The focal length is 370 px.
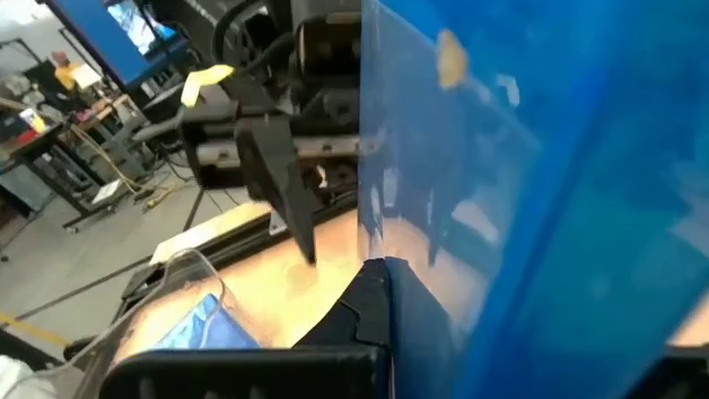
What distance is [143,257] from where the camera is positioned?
277.6cm

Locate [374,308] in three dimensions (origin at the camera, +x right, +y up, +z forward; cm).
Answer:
(0.4, -2.1, 7.2)

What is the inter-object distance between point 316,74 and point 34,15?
5.661m

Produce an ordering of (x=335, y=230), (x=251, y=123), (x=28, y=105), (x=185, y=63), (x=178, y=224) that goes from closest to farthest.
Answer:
(x=251, y=123)
(x=335, y=230)
(x=185, y=63)
(x=178, y=224)
(x=28, y=105)

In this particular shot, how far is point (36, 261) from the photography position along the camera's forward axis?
3.773 meters

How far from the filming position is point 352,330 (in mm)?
63

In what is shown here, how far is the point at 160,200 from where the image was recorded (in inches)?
138.78

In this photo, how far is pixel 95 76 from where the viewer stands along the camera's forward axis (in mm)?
4181

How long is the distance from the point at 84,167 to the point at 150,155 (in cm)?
68.9

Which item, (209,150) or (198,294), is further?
(198,294)

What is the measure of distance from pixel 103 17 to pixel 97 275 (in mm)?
2696

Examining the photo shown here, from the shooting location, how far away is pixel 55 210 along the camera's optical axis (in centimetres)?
483.0

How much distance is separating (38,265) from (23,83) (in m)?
1.849

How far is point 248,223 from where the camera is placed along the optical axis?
0.641 meters

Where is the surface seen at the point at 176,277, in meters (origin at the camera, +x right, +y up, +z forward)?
(-0.299, -0.131, 0.612)

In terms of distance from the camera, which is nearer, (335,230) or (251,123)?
(251,123)

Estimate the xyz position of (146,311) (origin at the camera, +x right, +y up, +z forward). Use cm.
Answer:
(-34.6, -18.6, 60.2)

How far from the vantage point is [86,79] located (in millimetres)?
4110

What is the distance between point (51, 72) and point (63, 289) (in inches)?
98.35

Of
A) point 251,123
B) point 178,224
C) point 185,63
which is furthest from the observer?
point 178,224

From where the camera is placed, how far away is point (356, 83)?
0.715ft

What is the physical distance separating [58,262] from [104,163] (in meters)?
1.201

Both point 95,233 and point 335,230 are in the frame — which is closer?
point 335,230
